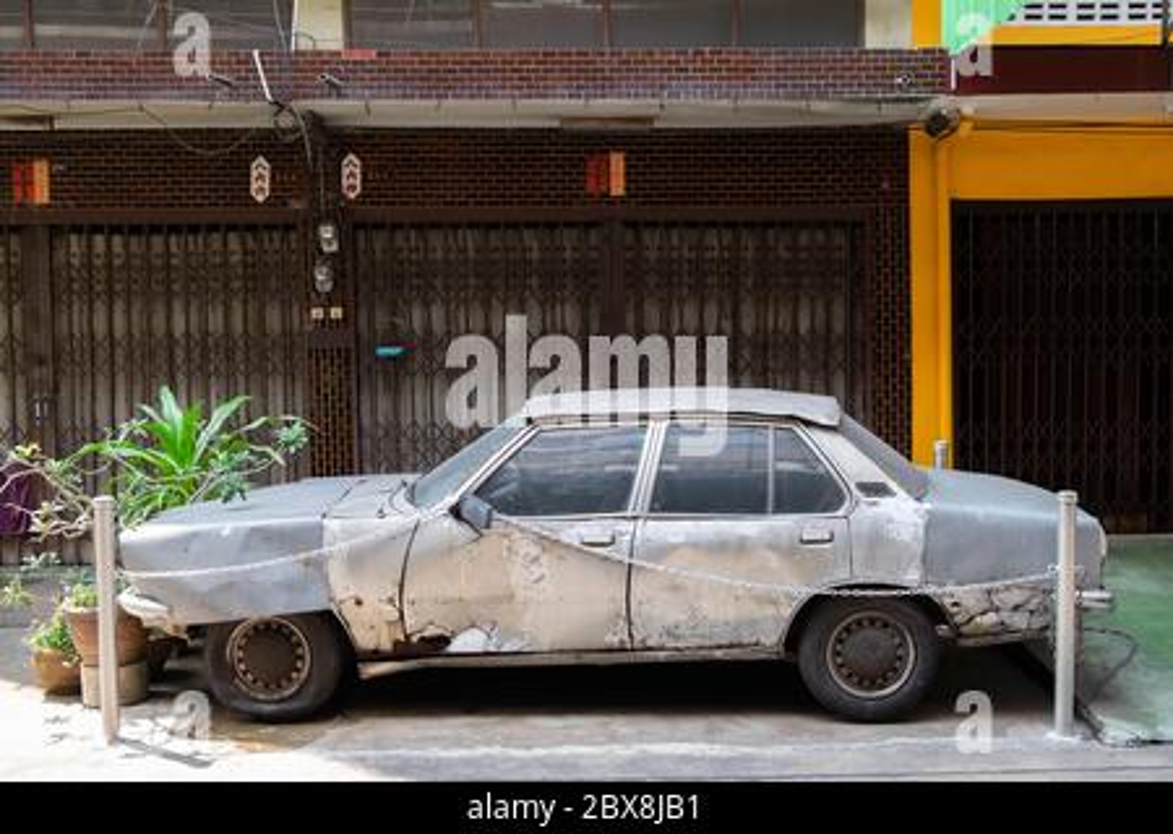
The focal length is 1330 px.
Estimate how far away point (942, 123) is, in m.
10.18
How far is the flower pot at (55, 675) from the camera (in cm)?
712.5
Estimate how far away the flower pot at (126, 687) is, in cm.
691.8
